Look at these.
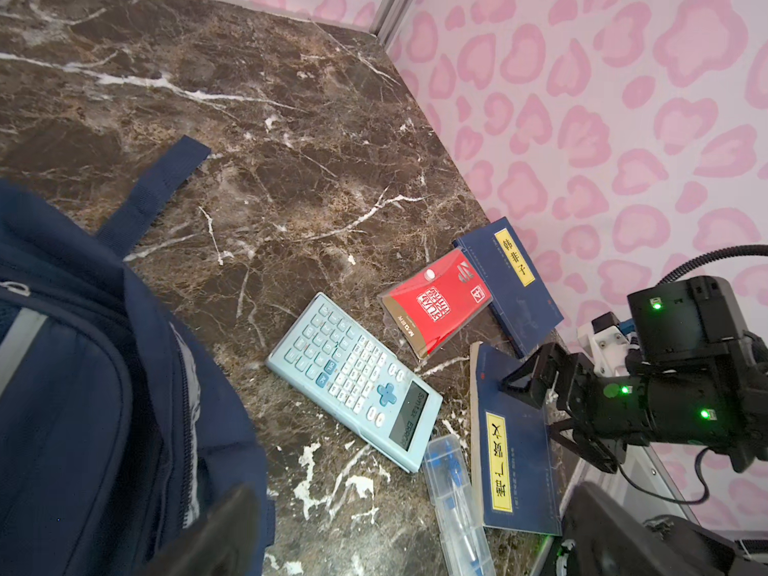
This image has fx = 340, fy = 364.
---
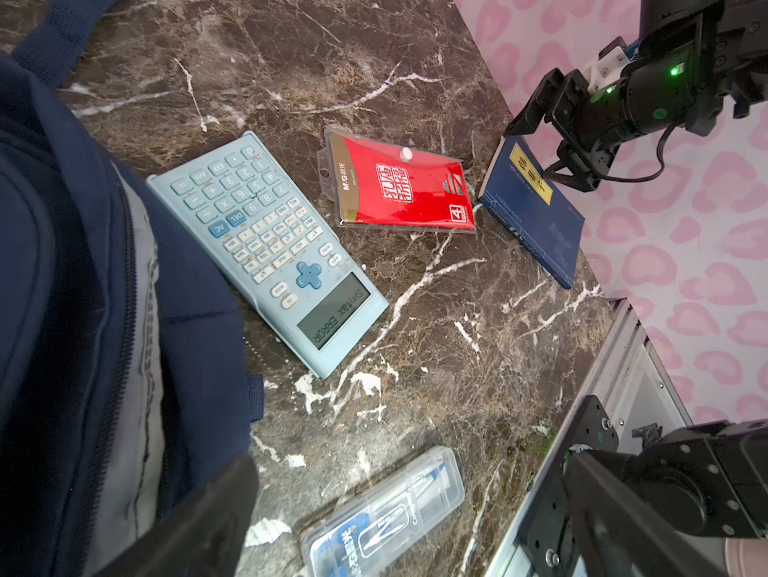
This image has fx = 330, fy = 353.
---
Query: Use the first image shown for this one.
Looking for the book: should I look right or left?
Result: right
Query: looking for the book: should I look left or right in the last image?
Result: right
